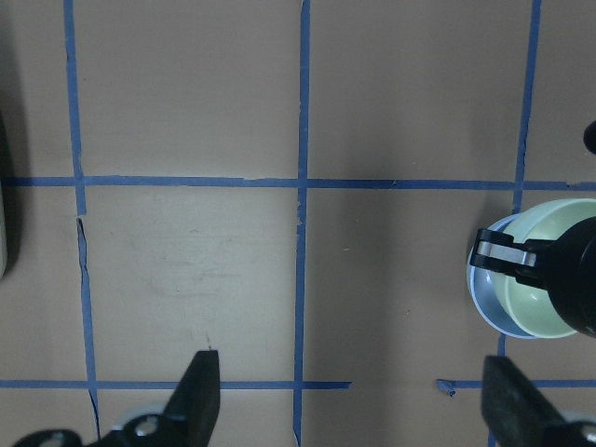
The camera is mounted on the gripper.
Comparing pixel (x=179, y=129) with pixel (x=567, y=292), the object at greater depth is pixel (x=179, y=129).
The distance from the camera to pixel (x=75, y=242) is 48.0 centimeters.
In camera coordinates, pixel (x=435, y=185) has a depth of 47.8 centimeters.
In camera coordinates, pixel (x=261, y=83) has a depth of 45.6 centimeters.
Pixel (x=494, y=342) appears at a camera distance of 51.1 centimeters.
